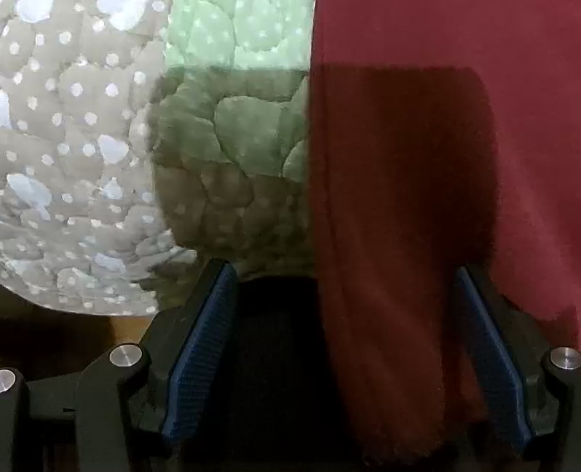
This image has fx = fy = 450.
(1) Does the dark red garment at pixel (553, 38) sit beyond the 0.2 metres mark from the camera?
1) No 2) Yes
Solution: 1) No
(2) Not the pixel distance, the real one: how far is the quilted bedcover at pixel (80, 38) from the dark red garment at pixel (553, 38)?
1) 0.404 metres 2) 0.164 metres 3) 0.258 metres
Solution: 2) 0.164 metres
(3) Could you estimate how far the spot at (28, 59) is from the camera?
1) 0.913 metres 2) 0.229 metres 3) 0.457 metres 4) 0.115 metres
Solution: 4) 0.115 metres
